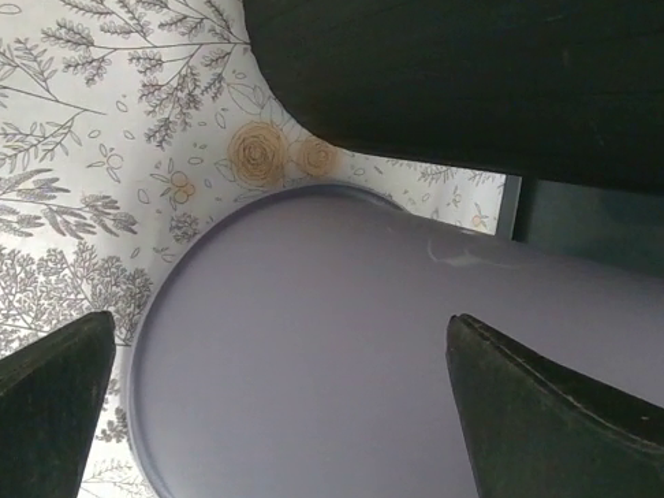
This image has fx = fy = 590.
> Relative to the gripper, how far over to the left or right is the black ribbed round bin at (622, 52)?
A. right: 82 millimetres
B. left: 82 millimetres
A
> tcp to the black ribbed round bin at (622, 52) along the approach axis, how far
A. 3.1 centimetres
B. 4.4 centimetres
B
